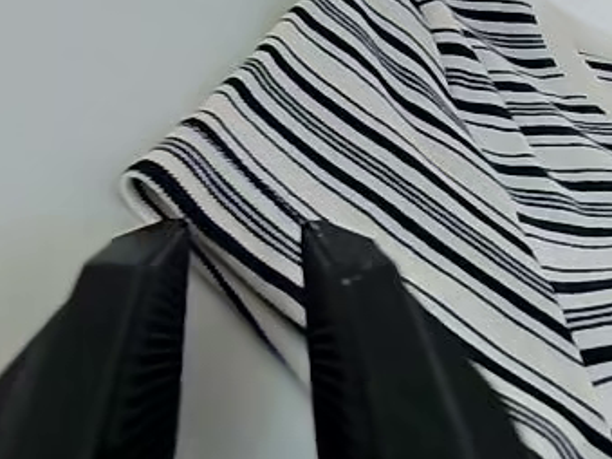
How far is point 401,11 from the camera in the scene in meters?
0.192

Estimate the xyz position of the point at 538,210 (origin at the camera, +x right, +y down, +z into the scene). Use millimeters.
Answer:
(70, -6, 173)

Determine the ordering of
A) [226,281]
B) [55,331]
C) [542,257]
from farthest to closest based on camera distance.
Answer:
1. [542,257]
2. [226,281]
3. [55,331]

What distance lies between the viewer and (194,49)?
144mm

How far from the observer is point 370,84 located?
0.163 meters

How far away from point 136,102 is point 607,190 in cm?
16.3

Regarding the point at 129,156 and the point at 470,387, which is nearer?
the point at 470,387

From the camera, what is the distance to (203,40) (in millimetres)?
148

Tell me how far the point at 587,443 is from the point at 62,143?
136mm

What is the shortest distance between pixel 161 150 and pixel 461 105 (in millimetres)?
108

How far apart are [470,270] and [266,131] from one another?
64 mm

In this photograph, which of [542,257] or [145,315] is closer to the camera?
[145,315]

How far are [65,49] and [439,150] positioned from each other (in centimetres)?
10.6

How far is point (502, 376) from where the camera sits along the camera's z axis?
0.134m

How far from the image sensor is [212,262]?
113mm

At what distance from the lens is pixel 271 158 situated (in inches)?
5.17

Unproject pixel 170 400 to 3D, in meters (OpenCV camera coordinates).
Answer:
(-0.020, 0.025, 0.080)

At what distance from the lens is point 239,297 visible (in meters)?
0.112

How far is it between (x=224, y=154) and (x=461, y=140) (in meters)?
0.084

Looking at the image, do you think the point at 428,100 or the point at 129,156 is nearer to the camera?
the point at 129,156

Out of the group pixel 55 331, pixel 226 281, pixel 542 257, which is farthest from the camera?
pixel 542 257

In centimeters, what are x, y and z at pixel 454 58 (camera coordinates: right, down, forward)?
(5.2, -6.0, 19.4)

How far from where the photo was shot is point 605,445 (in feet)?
0.444
